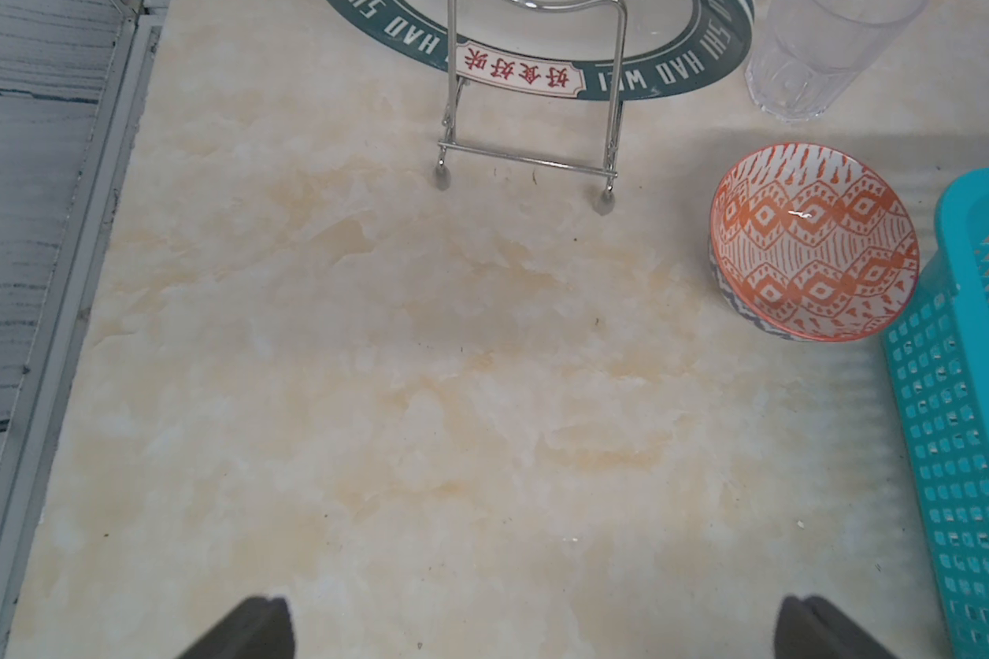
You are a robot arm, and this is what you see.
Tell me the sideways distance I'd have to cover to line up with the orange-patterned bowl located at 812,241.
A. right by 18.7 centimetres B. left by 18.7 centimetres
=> A. right by 18.7 centimetres
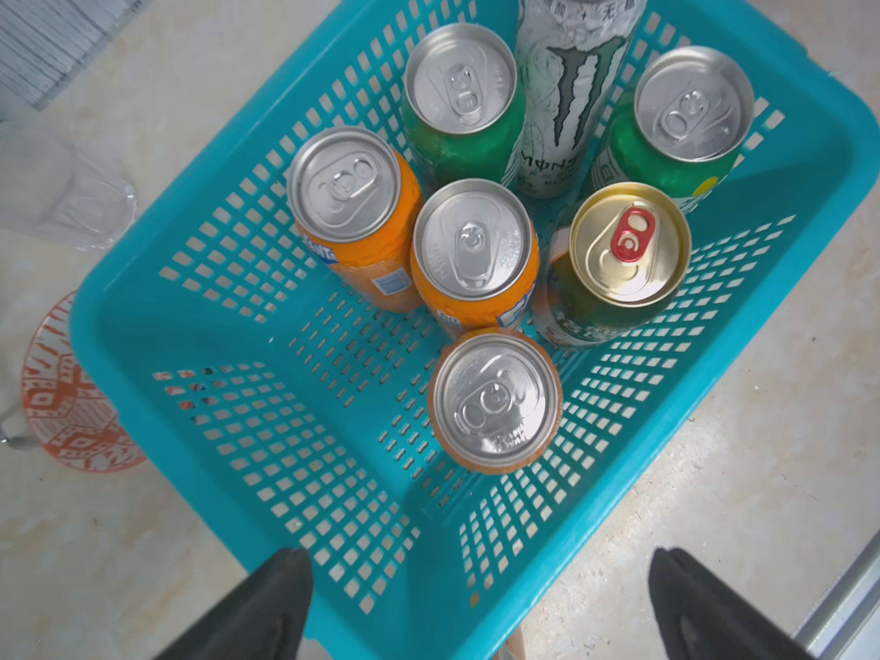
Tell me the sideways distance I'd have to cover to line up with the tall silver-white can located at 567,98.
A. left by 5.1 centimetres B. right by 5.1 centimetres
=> B. right by 5.1 centimetres
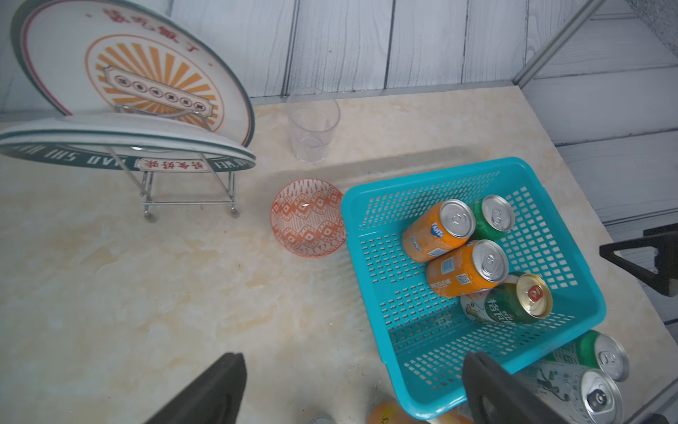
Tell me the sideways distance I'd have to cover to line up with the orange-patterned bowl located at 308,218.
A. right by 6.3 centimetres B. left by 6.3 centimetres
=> B. left by 6.3 centimetres
